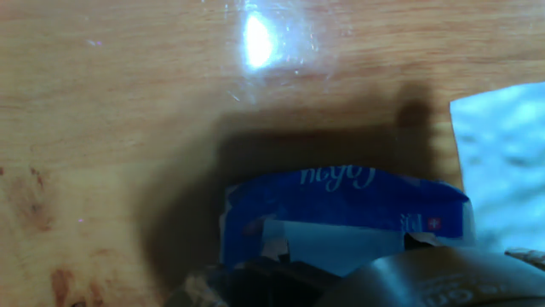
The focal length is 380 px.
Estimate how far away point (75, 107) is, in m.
0.233
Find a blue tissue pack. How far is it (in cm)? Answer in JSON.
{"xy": [347, 195], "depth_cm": 21.3}
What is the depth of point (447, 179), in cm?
25.3
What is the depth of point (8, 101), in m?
0.229
